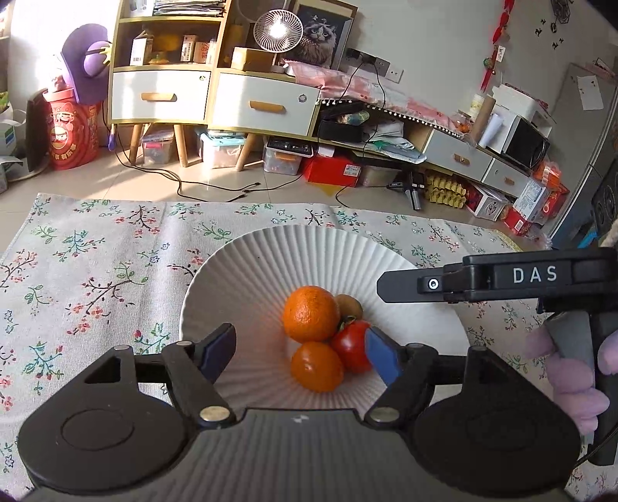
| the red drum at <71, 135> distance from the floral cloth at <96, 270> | 89 cm. |
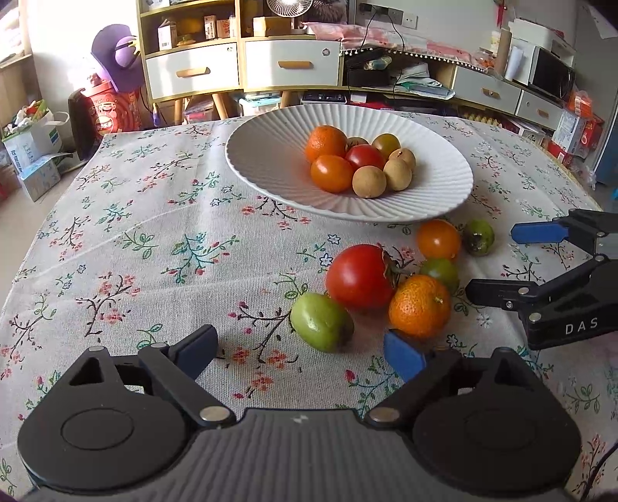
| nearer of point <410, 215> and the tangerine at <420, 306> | The tangerine at <420, 306>. |
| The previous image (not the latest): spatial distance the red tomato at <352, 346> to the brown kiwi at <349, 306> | 3 cm. |
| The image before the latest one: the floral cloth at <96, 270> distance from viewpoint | 17 cm. |
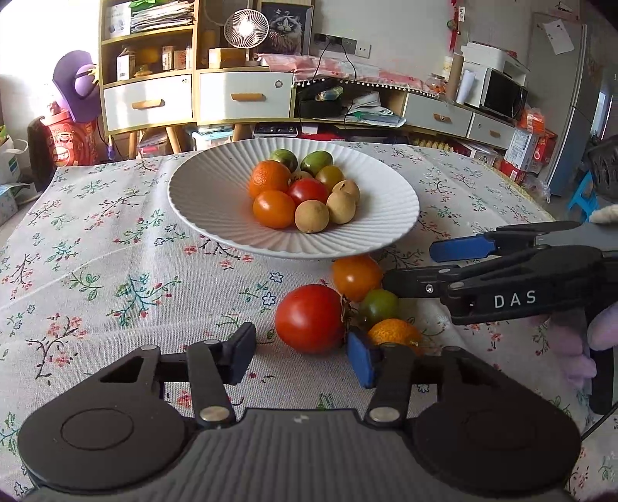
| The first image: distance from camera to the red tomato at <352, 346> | 15 cm. |
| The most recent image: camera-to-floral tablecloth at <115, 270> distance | 16 cm. |
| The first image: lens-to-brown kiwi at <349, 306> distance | 18 cm. |
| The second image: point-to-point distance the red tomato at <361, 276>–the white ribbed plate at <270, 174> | 10 cm. |
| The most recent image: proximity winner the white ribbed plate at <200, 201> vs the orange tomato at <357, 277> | The orange tomato. |
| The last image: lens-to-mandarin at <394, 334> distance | 12 cm. |
